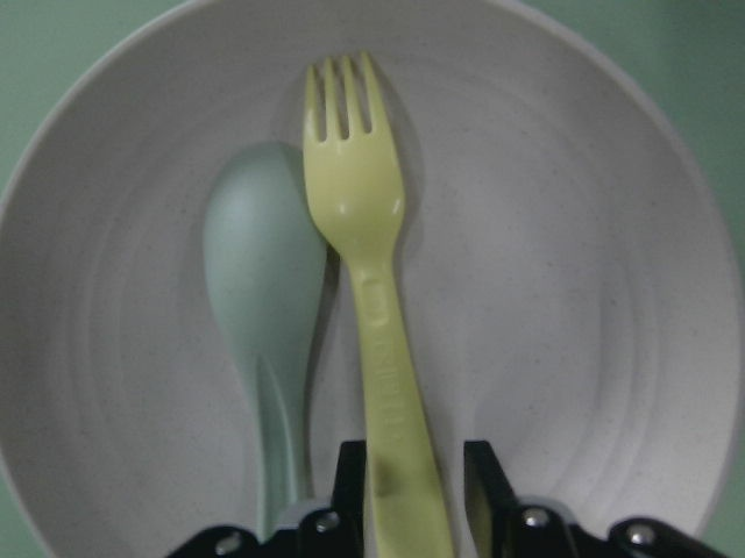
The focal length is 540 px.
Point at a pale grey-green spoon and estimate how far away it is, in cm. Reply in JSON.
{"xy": [265, 267], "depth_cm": 14.2}
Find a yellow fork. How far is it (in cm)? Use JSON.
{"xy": [363, 222], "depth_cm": 14.5}
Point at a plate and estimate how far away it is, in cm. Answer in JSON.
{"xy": [570, 257], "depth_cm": 15.1}
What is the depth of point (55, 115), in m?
0.13
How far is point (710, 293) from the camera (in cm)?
13.6
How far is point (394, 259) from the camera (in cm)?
15.8
